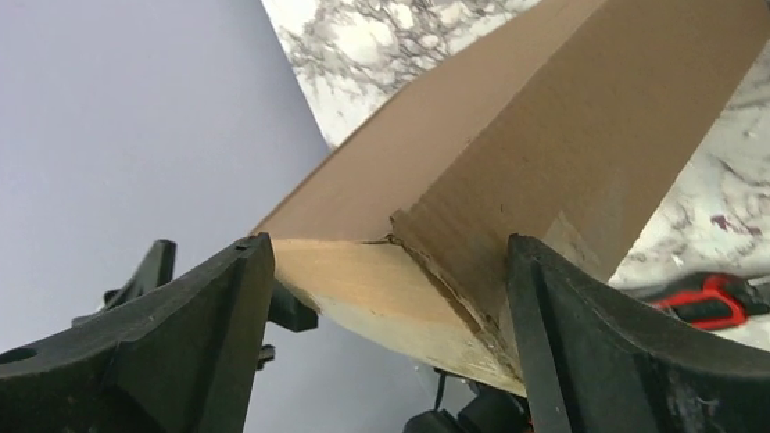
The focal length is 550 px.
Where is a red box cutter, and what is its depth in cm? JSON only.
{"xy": [713, 300], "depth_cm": 29.5}
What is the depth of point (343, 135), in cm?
65.7
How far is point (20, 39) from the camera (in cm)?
59.2
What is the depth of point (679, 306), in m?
0.32
